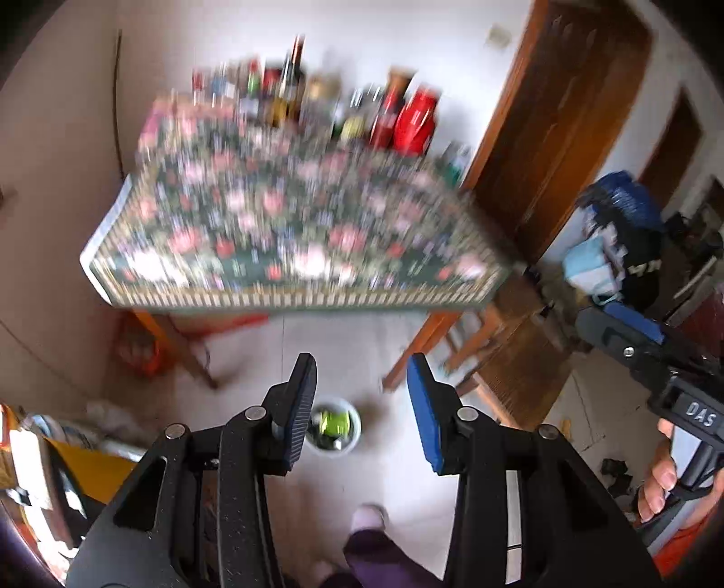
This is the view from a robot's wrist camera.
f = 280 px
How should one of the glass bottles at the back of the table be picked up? Grip it gently and keep it upright.
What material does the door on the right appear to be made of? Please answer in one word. Wood
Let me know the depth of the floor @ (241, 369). Approximately 95.3 cm.
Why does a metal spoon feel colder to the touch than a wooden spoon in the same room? Metal conducts heat away from the hand more quickly than wood does.
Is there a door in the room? Yes, there is a door in the room.
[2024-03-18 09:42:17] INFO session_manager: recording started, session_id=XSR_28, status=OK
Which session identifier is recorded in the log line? XSR_28
